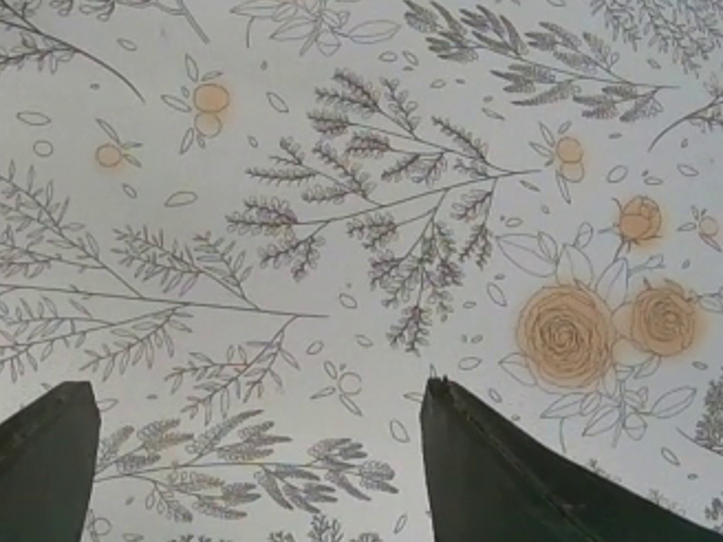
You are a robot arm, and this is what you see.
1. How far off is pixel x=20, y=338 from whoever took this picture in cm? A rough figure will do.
28 cm
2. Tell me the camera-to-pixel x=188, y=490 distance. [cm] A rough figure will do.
28 cm
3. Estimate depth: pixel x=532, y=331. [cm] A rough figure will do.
33 cm
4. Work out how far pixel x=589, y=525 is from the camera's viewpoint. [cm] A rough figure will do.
9 cm
